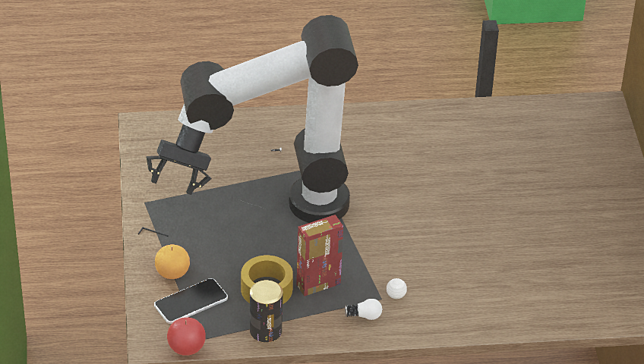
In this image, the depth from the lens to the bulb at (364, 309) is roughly 4.18 m.
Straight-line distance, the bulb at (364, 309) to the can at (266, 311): 0.22 m.
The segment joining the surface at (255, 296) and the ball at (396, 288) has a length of 0.32 m.
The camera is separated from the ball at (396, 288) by 4.22 m.
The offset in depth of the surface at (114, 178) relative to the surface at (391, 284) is 1.38 m.
